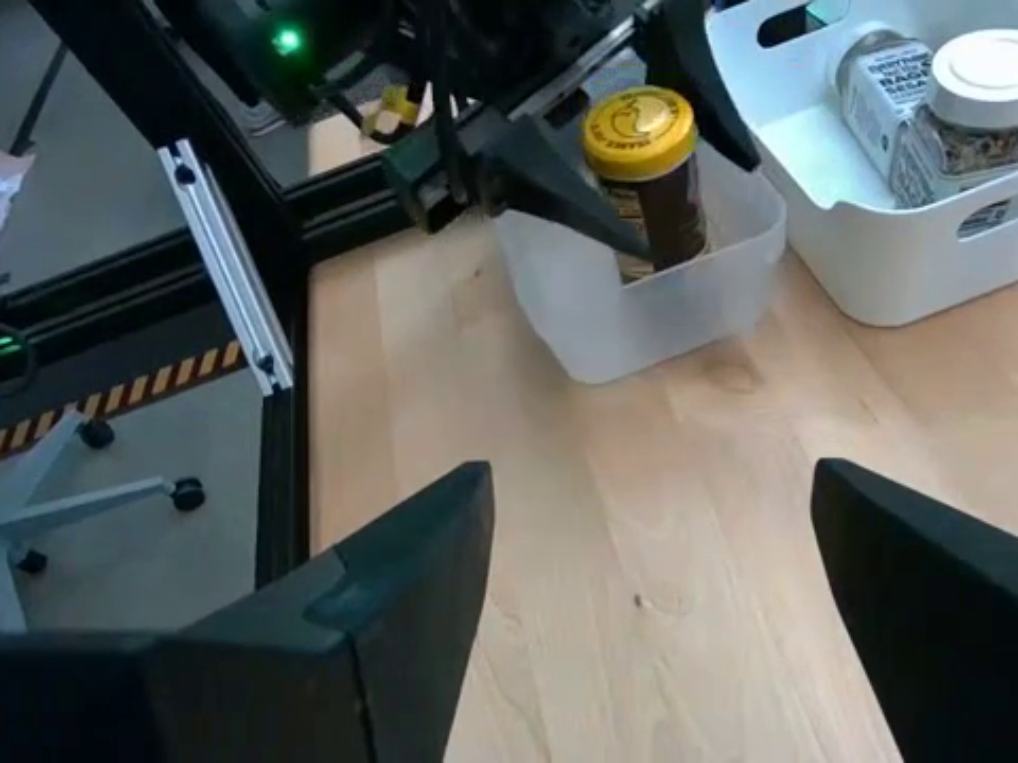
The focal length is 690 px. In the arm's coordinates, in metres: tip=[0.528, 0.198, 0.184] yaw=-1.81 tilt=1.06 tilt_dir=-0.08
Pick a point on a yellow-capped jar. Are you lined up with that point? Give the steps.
Yellow-capped jar: at (639, 134)
Going straight down, the gripper lands at: (749, 743)
Gap right in the image ≈ -0.003 m
Gap up in the image ≈ 0.203 m
Image right, in the arm's axes = (cos(yaw), sin(yaw)) = (cos(-1.81), sin(-1.81)) = (-0.237, -0.972)
Image up, in the arm's axes = (-sin(yaw), cos(yaw)) = (0.972, -0.237)
Move = gap right × image right + gap up × image up = -0.003 × (-0.237, -0.972) + 0.203 × (0.972, -0.237) = (0.198, -0.045) m
New position = tip + move = (0.528, 0.198) + (0.198, -0.045) = (0.726, 0.153) m
Length of the move = √(0.198² + (-0.045)²) = 0.203 m
Lined up (within 0.02 m)? 0.203 ≥ 0.02, so no
